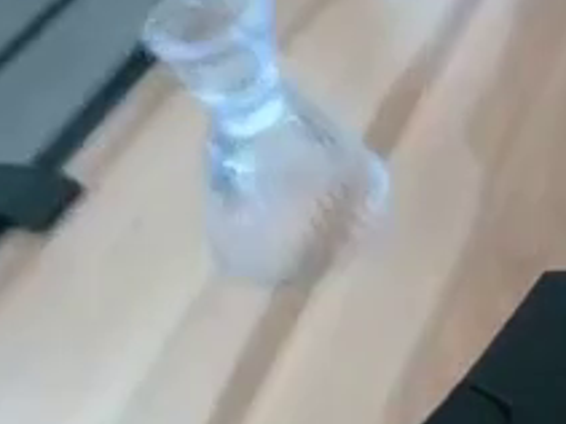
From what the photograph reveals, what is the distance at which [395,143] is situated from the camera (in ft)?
1.120

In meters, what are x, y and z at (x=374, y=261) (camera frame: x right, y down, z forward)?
(0.032, 0.017, 0.304)

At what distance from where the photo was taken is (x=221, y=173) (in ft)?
1.034

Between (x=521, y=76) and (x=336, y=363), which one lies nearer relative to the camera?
(x=336, y=363)

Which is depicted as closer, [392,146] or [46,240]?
[392,146]

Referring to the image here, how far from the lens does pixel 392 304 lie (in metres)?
0.289

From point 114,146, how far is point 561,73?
7.56 inches

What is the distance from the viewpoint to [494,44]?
36.3 cm

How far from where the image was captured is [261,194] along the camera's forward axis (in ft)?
1.018

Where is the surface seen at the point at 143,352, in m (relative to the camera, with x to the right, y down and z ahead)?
(-0.043, 0.046, 0.313)

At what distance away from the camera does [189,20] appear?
28.0cm

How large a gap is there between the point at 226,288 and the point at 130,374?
41 mm

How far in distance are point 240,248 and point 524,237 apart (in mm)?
100

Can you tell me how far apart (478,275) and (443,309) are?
0.055 ft

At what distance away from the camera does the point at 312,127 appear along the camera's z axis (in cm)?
30.8

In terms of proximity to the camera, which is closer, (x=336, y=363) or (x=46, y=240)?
(x=336, y=363)

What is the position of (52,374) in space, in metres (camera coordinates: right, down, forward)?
(-0.073, 0.053, 0.321)

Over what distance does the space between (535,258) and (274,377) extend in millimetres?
91

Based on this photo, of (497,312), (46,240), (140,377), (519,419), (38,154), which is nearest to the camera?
(519,419)

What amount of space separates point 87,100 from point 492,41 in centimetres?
18.6

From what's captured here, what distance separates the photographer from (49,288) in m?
0.352

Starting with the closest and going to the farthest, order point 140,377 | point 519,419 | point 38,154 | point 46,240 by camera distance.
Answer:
point 519,419, point 140,377, point 46,240, point 38,154

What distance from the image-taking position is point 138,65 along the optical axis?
0.440 m
